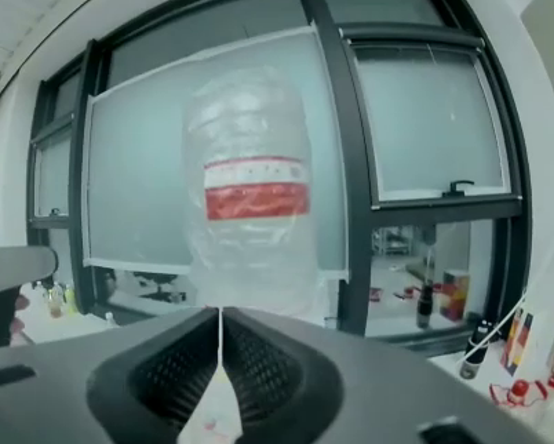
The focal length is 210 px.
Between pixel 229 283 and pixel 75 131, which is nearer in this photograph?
pixel 229 283

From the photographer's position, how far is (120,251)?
1.020 meters

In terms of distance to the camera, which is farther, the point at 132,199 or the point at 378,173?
the point at 132,199

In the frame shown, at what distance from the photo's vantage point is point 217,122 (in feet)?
1.025

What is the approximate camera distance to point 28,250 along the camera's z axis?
0.063 metres

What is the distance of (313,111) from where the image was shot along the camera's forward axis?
0.879 m

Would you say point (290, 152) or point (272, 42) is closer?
point (290, 152)

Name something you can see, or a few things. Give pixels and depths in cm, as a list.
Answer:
- bottle (252, 206): 31.9 cm

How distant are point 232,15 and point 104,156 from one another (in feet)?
4.051

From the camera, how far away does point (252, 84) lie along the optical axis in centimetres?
31.4

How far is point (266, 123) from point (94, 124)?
4.838 feet

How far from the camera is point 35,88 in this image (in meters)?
0.921

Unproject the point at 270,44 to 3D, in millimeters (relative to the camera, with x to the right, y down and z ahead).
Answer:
(21, -883, 865)

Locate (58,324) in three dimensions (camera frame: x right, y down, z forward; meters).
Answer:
(-1.311, 0.711, 0.794)

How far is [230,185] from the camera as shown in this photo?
1.043 feet

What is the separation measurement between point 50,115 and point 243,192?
2427mm

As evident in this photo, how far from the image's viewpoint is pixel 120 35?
921 millimetres

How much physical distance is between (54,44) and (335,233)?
2434 mm
